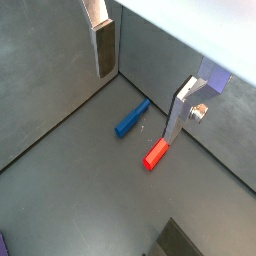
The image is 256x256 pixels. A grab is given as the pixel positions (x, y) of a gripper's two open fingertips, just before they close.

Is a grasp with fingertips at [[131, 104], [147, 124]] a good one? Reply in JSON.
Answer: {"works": true}

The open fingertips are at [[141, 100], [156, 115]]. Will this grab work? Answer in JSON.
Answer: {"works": false, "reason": "off_balance"}

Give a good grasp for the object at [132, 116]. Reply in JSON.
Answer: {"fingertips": [[128, 112], [142, 124]]}

